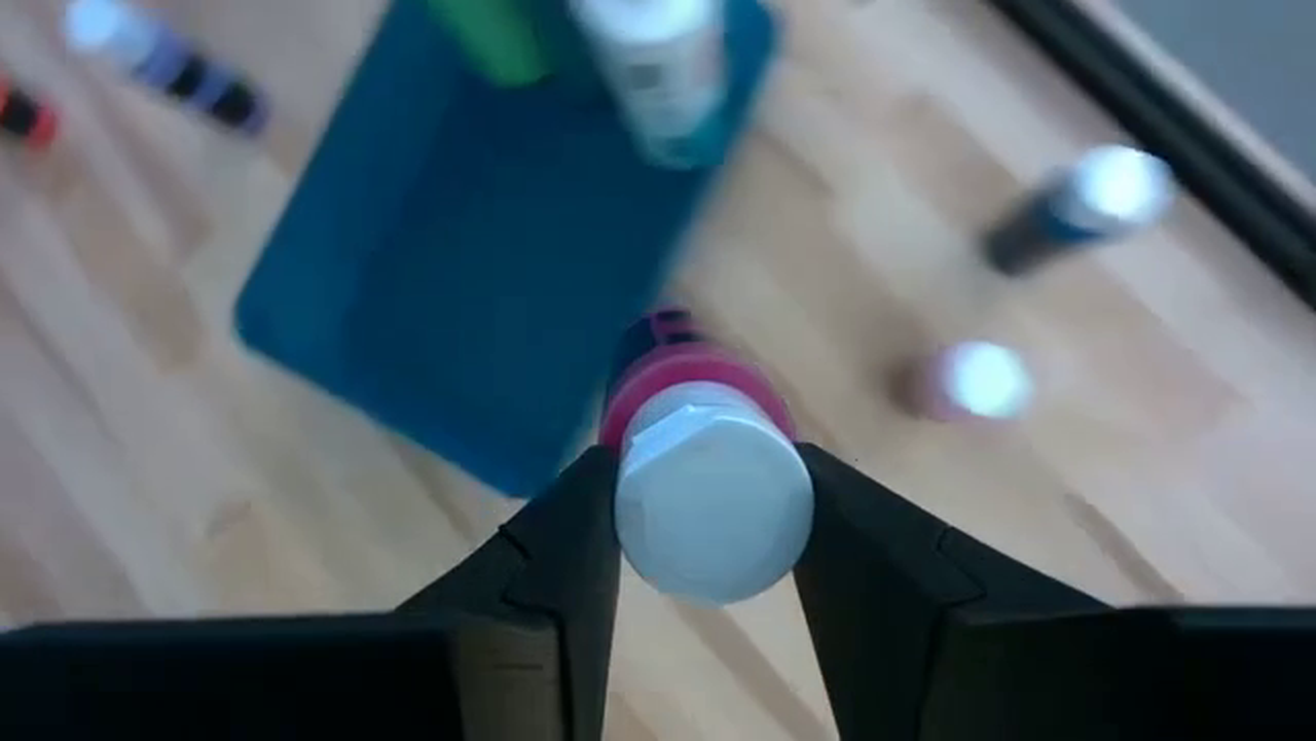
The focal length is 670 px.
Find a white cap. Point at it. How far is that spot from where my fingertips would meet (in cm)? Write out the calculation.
Where the fingertips would meet: pixel (719, 478), depth ~ 10.9 cm
White cap: pixel (714, 486), depth ~ 8.9 cm
Ahead = object depth - fingertip depth = 8.9 - 10.9 = -2.0 cm
Right of the fingertips ~ -0.3 cm
Down from the fingertips ~ -0.2 cm
Straight-line distance = sqrt(ahead**2 + right**2 + down**2) = sqrt((-2.0)**2 + (-0.3)**2 + (-0.2)**2) = 2.0 cm
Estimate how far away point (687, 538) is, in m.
0.090
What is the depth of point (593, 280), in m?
0.372
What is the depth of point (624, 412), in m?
0.114
